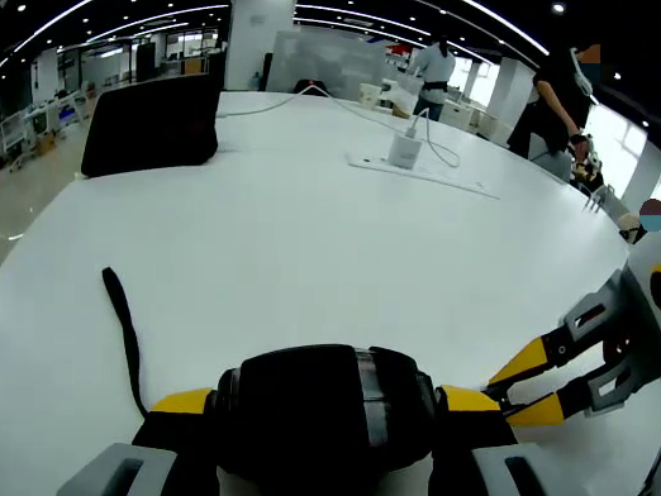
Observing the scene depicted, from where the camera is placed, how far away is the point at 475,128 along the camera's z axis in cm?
478.7

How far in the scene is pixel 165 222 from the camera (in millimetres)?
240

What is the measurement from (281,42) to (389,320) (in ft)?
3.728

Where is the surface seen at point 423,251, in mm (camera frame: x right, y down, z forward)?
(97, 2, 269)

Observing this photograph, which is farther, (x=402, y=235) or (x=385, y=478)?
(x=402, y=235)

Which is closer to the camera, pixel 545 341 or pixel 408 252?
pixel 545 341

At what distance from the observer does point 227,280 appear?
0.654ft

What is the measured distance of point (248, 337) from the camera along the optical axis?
167 millimetres

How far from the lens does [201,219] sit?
0.251m

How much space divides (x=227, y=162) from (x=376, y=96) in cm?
65.8

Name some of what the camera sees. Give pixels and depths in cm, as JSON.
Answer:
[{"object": "tape measure", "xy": [314, 414], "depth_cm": 6.2}]

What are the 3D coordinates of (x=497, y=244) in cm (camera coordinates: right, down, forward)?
(22.5, -0.8, 31.3)

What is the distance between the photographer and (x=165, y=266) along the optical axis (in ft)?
0.649

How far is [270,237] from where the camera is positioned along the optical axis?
9.66 inches

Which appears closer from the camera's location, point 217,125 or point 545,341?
point 545,341

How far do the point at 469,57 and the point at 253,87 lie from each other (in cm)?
485.1

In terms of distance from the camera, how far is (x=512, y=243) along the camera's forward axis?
1.071 ft

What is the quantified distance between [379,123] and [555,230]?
522mm
